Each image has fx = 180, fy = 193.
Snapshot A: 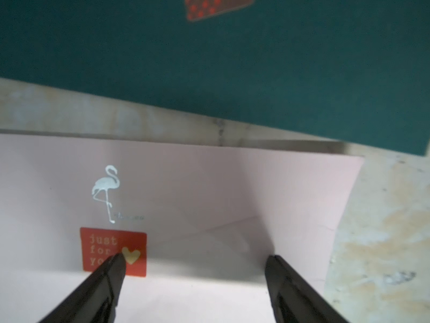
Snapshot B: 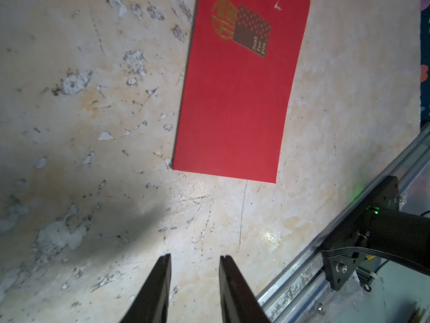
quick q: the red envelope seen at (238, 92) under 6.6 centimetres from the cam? nope
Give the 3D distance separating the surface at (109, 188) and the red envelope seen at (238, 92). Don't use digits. twelve centimetres
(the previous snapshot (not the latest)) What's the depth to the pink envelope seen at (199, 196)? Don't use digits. nine centimetres
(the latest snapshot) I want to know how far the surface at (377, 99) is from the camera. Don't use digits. twenty-nine centimetres
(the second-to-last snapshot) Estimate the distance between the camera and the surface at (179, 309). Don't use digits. ten centimetres
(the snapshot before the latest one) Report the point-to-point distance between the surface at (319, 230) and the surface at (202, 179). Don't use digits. six centimetres
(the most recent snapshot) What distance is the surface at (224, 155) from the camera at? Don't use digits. fifteen centimetres
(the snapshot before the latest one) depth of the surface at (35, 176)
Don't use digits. eight centimetres
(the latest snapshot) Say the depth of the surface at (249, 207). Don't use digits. seventeen centimetres
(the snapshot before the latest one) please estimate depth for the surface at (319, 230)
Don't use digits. nine centimetres
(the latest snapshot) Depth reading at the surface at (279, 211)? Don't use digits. twenty centimetres
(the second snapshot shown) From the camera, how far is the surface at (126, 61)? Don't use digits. eleven centimetres
